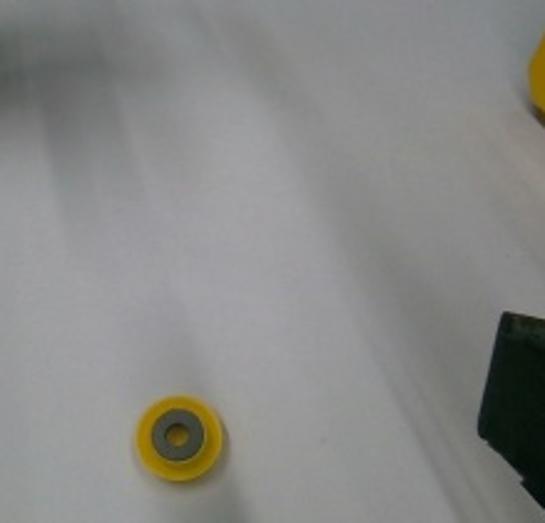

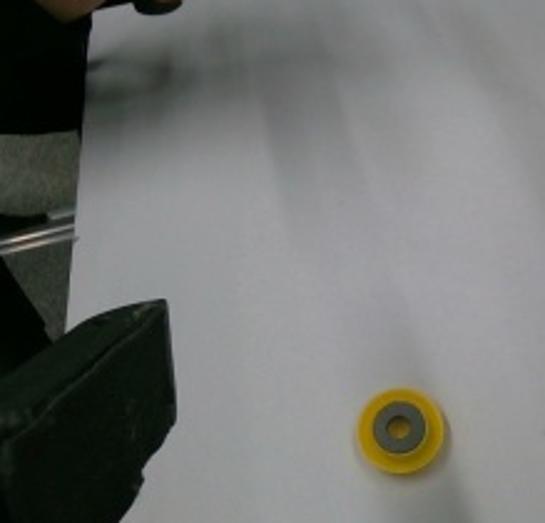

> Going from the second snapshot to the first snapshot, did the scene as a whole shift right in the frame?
No
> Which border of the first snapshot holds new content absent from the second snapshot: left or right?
Right
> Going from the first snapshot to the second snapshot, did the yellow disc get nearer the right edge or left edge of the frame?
Right edge
